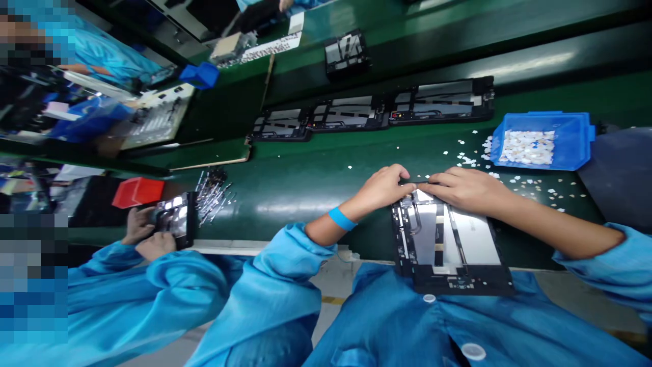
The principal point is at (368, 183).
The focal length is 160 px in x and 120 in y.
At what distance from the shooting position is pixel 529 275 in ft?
1.197

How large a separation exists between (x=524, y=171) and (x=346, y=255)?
0.464 metres

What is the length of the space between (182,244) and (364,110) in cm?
80.3

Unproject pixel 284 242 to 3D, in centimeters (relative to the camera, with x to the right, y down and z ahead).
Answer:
(-13.2, 12.3, 25.4)

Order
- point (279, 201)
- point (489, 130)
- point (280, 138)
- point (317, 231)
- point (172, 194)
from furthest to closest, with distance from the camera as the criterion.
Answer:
point (172, 194) > point (280, 138) > point (279, 201) > point (489, 130) > point (317, 231)

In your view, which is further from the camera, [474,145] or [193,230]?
[193,230]

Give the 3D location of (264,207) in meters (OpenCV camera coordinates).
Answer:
(-0.314, 0.097, 0.488)

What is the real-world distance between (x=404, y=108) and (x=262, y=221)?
0.580m

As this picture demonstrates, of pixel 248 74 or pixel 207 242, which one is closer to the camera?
pixel 207 242

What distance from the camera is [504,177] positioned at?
34.5cm

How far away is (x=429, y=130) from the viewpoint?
1.388 ft

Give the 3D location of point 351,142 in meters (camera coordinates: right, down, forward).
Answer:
(-0.049, -0.157, 0.473)

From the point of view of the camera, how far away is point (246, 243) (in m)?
0.477

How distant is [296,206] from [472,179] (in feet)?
1.412

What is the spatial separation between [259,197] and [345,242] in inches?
13.01

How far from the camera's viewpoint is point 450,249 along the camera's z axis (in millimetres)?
289

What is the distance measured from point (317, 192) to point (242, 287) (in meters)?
0.283

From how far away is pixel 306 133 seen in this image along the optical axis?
1.678 feet

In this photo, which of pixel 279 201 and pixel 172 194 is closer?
pixel 279 201

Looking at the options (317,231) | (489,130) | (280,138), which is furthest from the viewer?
(280,138)

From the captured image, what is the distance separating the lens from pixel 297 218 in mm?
450

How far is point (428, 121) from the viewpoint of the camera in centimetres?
42.1

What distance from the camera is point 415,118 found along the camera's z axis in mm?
421
